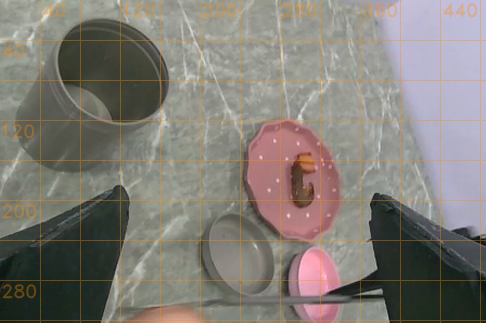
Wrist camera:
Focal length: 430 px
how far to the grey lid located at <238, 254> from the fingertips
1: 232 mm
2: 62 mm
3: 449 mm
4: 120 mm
3
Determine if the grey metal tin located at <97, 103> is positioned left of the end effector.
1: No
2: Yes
2
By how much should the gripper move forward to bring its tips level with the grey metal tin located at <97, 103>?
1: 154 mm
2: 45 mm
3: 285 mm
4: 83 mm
3
